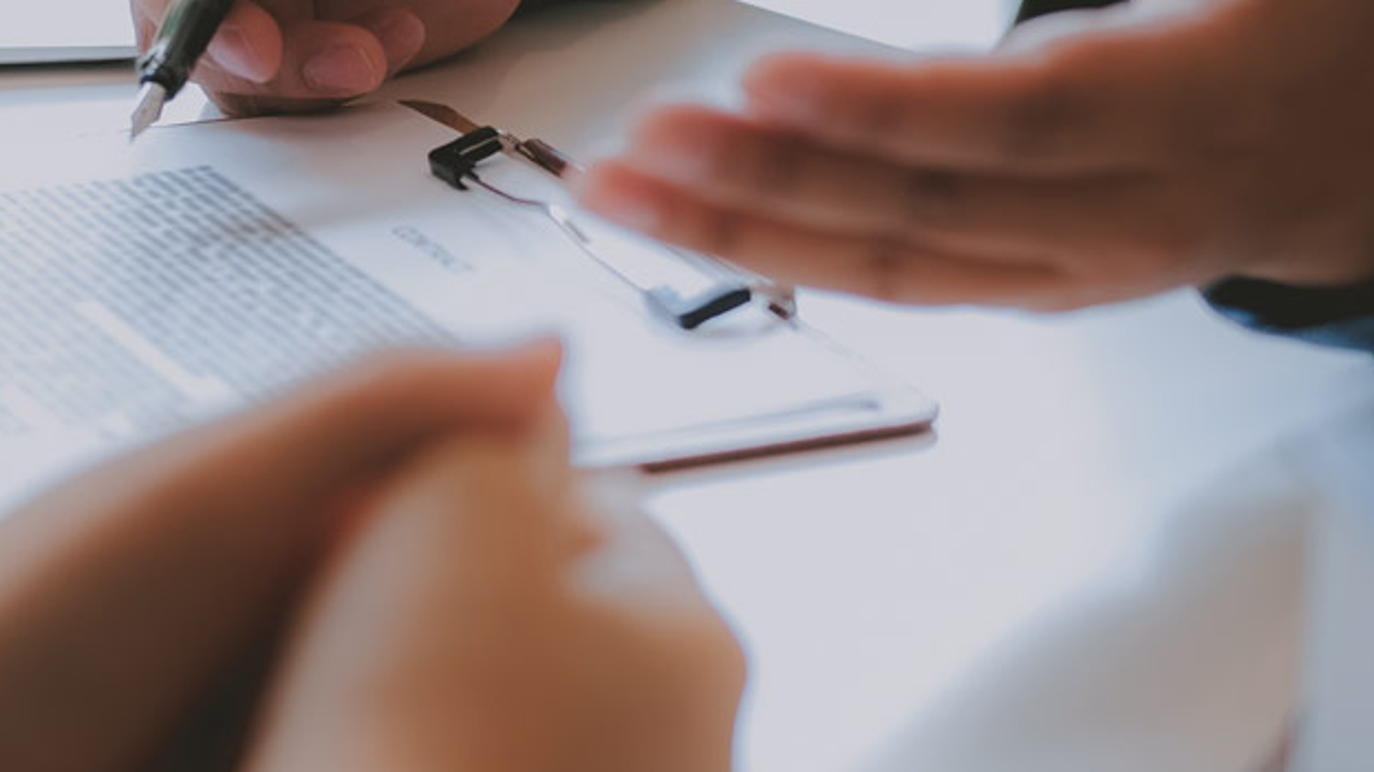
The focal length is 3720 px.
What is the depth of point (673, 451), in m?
0.65
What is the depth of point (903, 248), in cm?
63.1
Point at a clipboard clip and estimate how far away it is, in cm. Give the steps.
Position in the image: (658, 290)
Opposite edges: (406, 106), (788, 320)
Apparent size = sqrt((788 - 406)**2 + (320 - 106)**2) = 438 px
Physical size ~ 8.3 cm
Depth = focal length * physical size / apparent size = 3720 * 8.3 / 438 = 70.5 cm
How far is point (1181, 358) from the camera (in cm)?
71.1
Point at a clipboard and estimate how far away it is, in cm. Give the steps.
Position in the image: (682, 307)
Opposite edges: (400, 102), (865, 442)
Apparent size = sqrt((865 - 400)**2 + (442 - 102)**2) = 576 px
Physical size ~ 10.8 cm
Depth = focal length * physical size / apparent size = 3720 * 10.8 / 576 = 69.8 cm
